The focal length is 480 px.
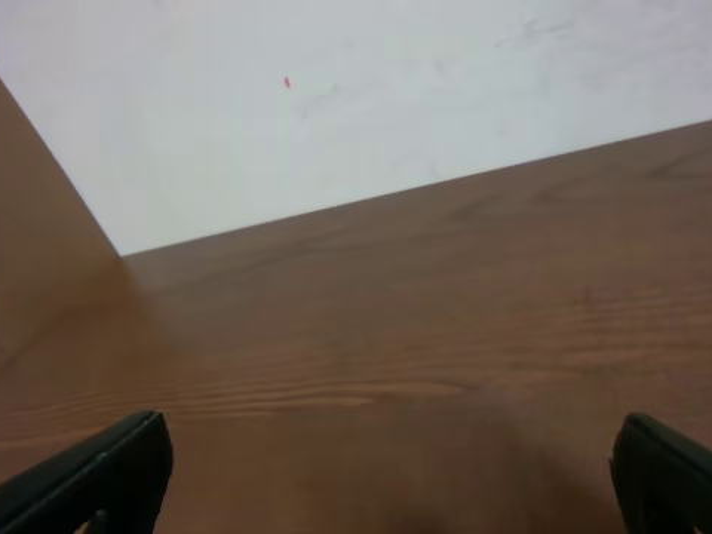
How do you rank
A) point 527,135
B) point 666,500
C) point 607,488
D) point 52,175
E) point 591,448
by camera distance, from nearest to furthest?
point 666,500
point 607,488
point 591,448
point 527,135
point 52,175

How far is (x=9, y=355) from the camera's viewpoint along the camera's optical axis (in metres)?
0.583

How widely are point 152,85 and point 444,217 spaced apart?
1.292ft

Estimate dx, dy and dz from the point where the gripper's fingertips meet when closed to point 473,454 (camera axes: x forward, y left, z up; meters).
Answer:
(0.181, -0.063, -0.075)

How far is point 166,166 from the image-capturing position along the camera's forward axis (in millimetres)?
664

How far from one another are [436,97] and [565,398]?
0.391m

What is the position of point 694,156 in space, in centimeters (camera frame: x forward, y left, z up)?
(46.8, -34.7, 11.3)

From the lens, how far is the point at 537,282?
15.17 inches

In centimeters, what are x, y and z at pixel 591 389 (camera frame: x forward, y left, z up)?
(28.5, -14.4, -7.5)

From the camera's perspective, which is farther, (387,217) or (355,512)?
(387,217)

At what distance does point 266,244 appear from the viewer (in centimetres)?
62.4

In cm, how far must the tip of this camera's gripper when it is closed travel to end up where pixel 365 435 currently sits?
23.3

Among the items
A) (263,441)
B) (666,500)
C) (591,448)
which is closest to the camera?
(666,500)

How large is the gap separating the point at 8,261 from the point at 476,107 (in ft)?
1.924

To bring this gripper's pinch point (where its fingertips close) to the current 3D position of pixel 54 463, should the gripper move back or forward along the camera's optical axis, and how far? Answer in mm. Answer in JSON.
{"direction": "back", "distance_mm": 22}

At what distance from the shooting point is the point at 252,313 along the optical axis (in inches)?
19.41

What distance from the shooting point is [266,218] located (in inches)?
26.86

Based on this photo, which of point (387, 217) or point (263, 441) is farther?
point (387, 217)

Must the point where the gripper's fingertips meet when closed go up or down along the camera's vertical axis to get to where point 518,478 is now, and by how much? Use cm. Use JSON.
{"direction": "down", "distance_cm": 8.1}

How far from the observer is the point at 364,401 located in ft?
1.119

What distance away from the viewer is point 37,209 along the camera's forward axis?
64.6 centimetres

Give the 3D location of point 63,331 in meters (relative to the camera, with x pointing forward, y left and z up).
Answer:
(0.604, 0.354, -0.078)

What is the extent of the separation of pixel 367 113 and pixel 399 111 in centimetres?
4.0

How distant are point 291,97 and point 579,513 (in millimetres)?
519

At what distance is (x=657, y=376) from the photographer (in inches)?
10.84

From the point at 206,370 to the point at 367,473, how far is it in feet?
0.673

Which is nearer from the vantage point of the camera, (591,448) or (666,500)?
(666,500)
